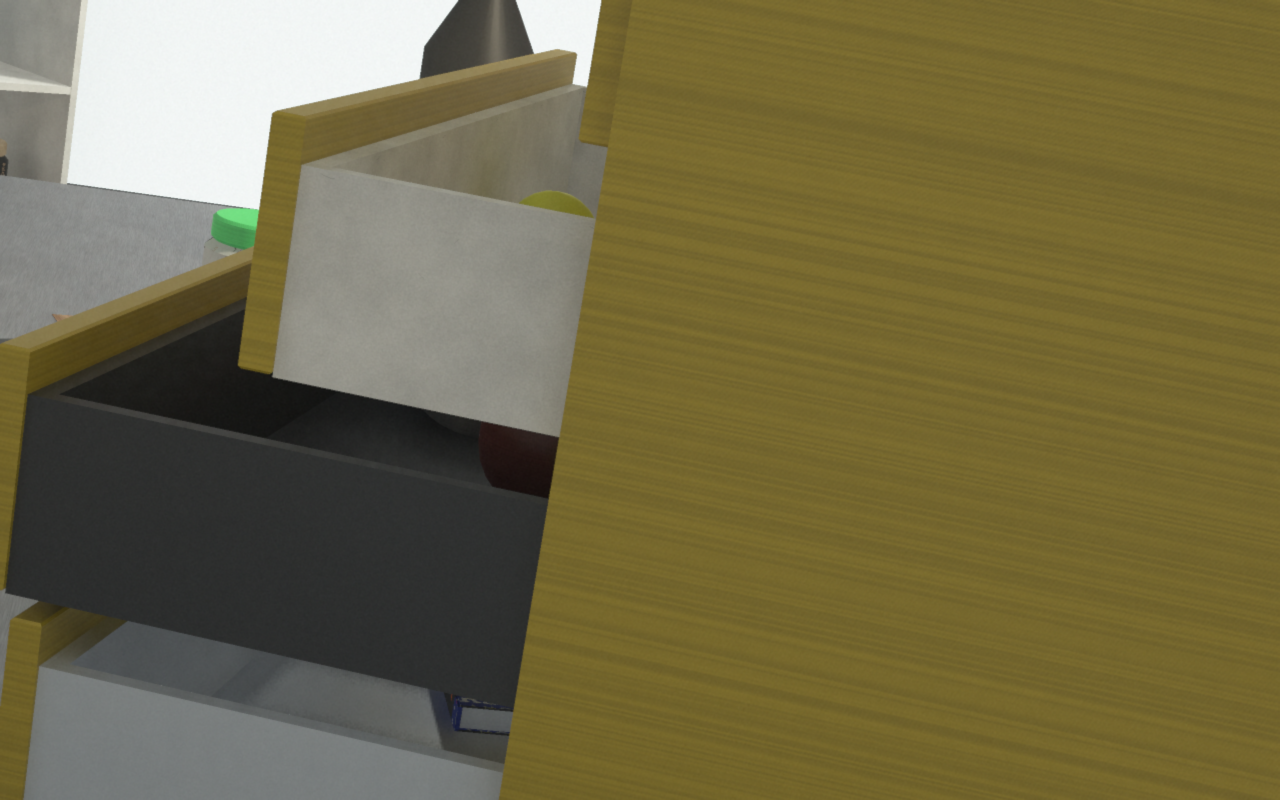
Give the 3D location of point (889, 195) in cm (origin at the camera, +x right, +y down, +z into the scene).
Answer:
(7.9, -6.5, 72.6)

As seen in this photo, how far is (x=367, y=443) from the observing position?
3.565 ft

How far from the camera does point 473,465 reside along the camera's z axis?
1.08 metres

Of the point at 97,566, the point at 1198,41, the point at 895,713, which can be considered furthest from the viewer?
the point at 97,566

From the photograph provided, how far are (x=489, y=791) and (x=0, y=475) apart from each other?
8.05 inches

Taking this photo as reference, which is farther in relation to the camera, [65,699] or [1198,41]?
[65,699]

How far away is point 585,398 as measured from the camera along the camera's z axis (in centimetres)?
75.6

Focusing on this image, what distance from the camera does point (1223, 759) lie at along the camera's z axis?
74.3 cm

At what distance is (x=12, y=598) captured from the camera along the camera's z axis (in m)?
1.11

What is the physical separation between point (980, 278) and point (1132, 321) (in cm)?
4.9

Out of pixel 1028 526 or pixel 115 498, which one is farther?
pixel 115 498

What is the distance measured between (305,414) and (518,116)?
0.19 meters

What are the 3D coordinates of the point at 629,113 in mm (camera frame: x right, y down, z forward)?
(-3, -92, 735)

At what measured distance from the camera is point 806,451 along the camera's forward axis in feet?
2.45

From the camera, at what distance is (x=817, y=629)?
2.486 feet

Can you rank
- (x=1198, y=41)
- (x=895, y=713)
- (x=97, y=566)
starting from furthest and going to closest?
(x=97, y=566) > (x=895, y=713) > (x=1198, y=41)

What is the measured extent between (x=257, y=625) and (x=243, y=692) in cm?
22.6

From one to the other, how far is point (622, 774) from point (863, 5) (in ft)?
0.88

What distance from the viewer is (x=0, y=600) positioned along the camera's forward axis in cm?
110.4

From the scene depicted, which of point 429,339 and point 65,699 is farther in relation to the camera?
point 65,699

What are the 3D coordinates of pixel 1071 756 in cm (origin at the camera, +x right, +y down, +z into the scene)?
(14.1, 11.7, 75.1)

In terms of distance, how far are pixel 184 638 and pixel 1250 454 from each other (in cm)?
45.3

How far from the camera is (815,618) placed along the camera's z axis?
0.76 meters
